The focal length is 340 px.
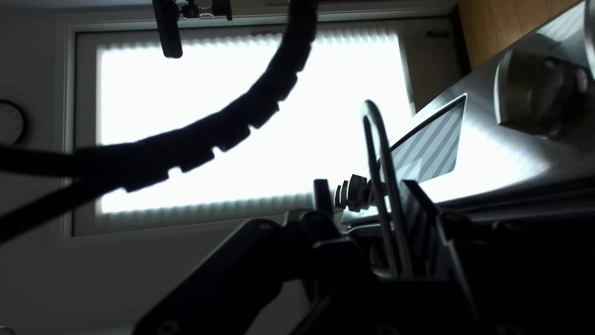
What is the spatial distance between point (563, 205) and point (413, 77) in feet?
6.22

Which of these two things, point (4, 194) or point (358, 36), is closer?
point (4, 194)

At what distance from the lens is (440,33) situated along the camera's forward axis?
200.8cm

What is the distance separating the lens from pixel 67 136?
61.33 inches

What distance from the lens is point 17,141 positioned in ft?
4.90

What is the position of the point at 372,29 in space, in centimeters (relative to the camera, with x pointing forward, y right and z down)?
(199.7, 42.5, -81.5)

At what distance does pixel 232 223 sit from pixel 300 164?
45.8cm

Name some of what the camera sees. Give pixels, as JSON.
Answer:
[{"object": "looped handle", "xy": [386, 186]}]

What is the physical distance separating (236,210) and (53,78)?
1052 millimetres

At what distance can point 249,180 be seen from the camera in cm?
168.3

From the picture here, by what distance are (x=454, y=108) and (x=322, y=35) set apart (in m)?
1.71

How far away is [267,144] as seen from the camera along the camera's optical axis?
173.8cm

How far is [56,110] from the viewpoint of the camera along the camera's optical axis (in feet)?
5.10

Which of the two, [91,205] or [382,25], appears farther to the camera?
[382,25]

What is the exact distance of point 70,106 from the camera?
1.61 meters

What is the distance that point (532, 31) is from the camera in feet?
0.89

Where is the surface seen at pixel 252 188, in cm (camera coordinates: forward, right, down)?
(167.6, -23.5, 9.6)

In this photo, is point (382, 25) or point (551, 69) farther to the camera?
point (382, 25)
